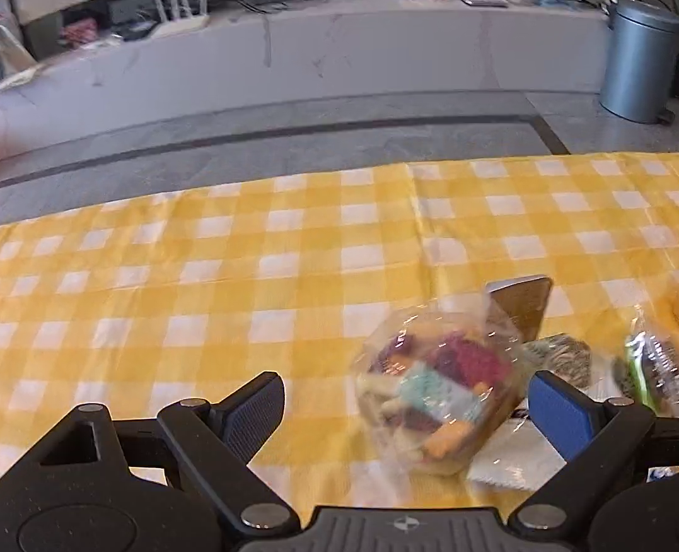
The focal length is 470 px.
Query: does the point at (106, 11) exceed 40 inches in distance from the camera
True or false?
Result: True.
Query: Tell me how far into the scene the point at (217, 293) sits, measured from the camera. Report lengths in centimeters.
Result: Roughly 32.9 centimeters.
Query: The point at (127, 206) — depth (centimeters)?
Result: Roughly 42.3 centimeters.
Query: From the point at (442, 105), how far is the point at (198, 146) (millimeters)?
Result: Roughly 759 millimeters.
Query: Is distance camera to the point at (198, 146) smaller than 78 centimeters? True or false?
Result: False.
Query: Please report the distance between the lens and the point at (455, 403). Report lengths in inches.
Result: Roughly 7.5 inches.
